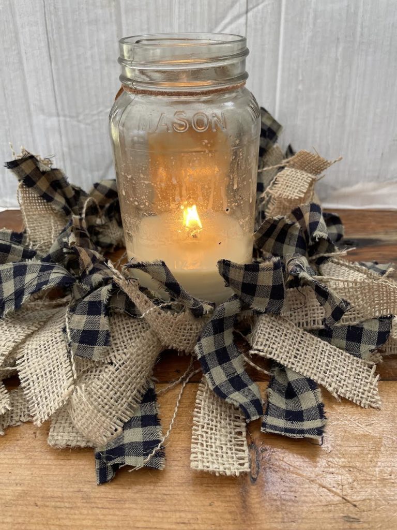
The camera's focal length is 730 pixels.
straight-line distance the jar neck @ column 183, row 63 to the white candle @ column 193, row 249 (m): 0.124
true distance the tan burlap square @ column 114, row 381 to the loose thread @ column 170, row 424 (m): 0.043
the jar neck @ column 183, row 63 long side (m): 0.080
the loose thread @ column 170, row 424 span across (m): 0.002
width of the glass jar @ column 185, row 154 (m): 0.097
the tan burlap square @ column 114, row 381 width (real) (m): 0.045
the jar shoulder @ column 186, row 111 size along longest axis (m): 0.098
